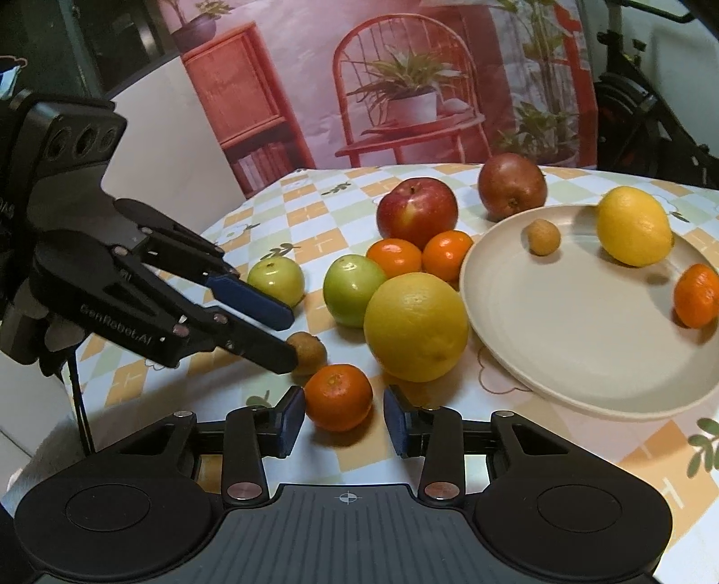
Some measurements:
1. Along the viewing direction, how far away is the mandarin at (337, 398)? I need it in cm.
14.5 cm
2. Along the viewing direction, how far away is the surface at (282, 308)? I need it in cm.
21.0 cm
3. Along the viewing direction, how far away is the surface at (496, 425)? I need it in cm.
8.4 cm
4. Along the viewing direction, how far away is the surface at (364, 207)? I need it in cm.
39.0 cm
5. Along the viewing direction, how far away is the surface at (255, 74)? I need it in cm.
65.5 cm
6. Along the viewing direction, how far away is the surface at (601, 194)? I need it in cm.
26.5 cm
